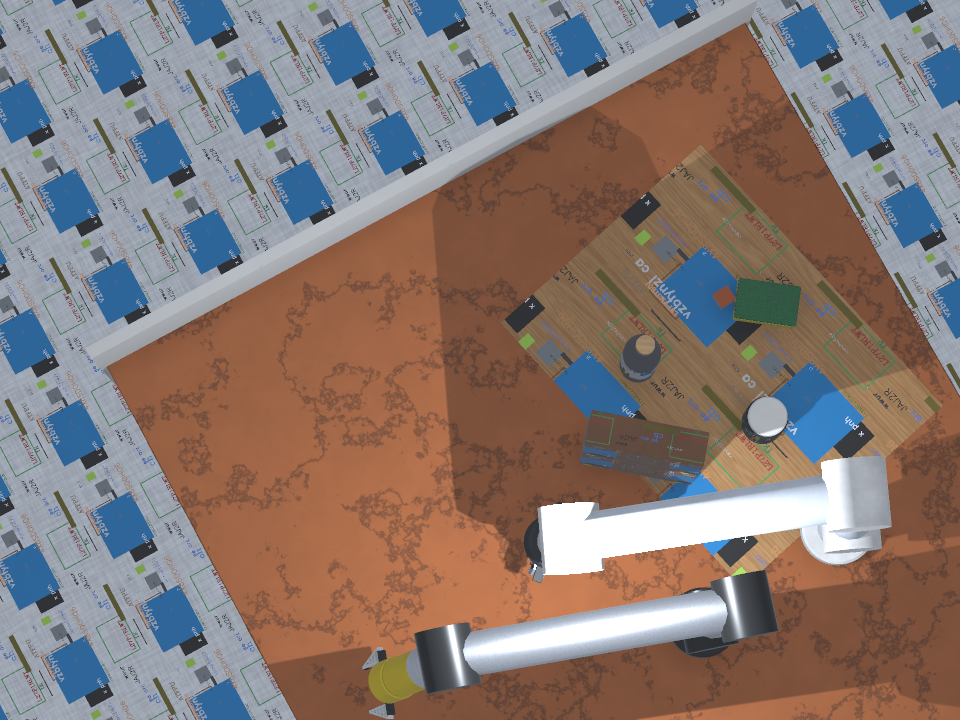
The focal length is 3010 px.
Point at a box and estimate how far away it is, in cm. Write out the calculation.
Position in the image: (643, 447)
Endpoints: (584, 436), (704, 459)
Apparent size = sqrt((704 - 584)^2 + (459 - 436)^2) = 122 px
Physical size: about 18.6 cm
Distance from the camera = focal length * physical size / apparent size = 3010 * 18.6 / 122 = 458.9 cm
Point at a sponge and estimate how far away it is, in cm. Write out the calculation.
Position in the image: (766, 303)
Endpoints: (736, 298), (798, 307)
Apparent size = sqrt((798 - 736)^2 + (307 - 298)^2) = 63 px
Physical size: about 10.2 cm
Distance from the camera = focal length * physical size / apparent size = 3010 * 10.2 / 63 = 487.3 cm
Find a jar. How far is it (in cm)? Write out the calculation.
Position in the image: (764, 420)
Endpoints: (747, 437), (781, 403)
Apparent size = sqrt((781 - 747)^2 + (437 - 403)^2) = 48 px
Physical size: about 8.0 cm
Distance from the camera = focal length * physical size / apparent size = 3010 * 8.0 / 48 = 501.7 cm
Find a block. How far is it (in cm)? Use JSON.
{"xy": [724, 297], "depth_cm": 490.5}
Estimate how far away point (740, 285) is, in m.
4.905
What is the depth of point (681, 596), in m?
4.502
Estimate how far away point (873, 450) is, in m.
4.898
